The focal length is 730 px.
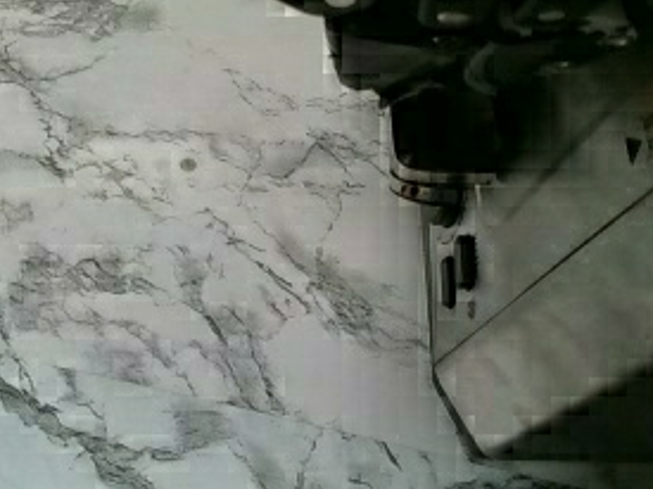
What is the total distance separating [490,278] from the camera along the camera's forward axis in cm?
19.6

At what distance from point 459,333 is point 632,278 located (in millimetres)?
78

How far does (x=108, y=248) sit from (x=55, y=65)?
0.085 meters

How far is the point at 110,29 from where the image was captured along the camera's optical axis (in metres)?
0.302

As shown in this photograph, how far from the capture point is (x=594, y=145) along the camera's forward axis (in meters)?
0.148

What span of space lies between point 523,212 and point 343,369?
10.3cm

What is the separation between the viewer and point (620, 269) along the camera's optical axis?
142 mm

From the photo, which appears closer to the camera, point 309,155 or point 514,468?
point 514,468

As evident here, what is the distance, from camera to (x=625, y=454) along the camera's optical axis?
225mm

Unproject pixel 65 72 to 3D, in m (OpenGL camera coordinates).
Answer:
(-0.105, 0.069, -0.290)

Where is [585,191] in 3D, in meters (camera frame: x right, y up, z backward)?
(0.052, 0.011, -0.150)

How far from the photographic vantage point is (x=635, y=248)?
0.137 m

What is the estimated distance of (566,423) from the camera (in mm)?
184

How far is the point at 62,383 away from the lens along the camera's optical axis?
240mm

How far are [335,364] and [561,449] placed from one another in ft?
0.258

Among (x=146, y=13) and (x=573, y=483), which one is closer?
(x=573, y=483)

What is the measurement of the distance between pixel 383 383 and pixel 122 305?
9.6 cm

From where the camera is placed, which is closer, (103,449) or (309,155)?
(103,449)

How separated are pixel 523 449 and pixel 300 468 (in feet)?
0.237

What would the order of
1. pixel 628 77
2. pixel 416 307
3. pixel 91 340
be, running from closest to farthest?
1. pixel 628 77
2. pixel 91 340
3. pixel 416 307

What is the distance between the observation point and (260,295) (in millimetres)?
264

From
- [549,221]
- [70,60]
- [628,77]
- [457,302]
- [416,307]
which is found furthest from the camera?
[70,60]

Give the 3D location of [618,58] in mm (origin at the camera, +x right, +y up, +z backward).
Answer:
(55, 35, -141)
